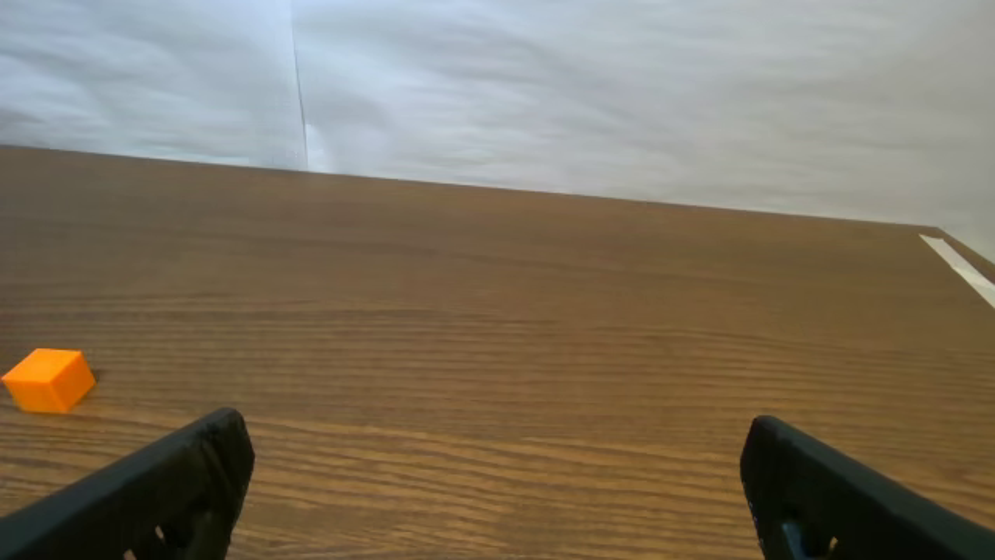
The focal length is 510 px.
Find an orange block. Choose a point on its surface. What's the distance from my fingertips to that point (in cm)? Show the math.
Where the fingertips would meet: pixel (496, 441), depth ≈ 9.9 cm
Orange block: pixel (50, 380), depth ≈ 28.6 cm
Ahead = object depth - fingertip depth = 28.6 - 9.9 = 18.7 cm
Right of the fingertips ≈ -25.2 cm
Down from the fingertips ≈ 2.3 cm
Straight-line distance = sqrt(ahead^2 + right^2 + down^2) = sqrt(18.7^2 + (-25.2)^2 + 2.3^2) = 31.5 cm
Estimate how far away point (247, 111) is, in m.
0.592
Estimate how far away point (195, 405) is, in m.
0.314
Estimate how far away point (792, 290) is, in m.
0.493
